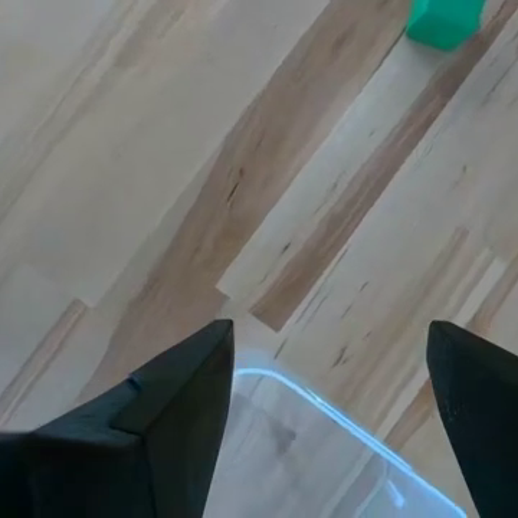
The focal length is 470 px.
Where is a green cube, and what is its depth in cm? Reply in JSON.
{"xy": [442, 26], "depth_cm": 24.5}
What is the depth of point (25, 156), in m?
0.242
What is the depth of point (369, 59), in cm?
26.3
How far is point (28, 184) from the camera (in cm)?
24.2
